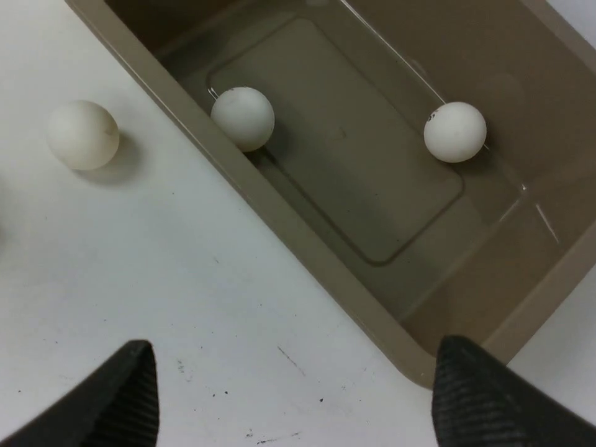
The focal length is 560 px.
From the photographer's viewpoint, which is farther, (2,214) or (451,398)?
(2,214)

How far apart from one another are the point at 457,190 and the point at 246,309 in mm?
172

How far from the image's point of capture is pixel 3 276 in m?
0.310

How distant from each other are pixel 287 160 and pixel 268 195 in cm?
11.5

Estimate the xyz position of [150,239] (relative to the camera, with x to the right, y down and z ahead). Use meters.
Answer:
(-0.089, 0.010, 0.337)

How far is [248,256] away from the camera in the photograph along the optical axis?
1.141 ft

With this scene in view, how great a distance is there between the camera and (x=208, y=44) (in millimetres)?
392

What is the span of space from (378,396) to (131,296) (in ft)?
0.516

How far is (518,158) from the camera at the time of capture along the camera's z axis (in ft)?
1.321

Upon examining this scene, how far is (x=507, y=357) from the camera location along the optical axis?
0.867ft

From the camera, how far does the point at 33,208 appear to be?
1.071ft

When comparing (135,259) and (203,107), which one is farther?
(203,107)

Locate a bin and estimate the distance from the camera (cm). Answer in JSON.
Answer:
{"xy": [242, 118], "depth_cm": 33.6}

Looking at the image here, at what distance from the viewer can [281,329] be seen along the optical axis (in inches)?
13.25

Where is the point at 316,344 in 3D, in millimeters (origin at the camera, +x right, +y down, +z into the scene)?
(11, 73, 339)

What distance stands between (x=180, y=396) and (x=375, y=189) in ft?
0.600

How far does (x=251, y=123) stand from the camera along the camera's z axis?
337 millimetres

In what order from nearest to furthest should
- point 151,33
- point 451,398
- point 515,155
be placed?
point 451,398 → point 151,33 → point 515,155
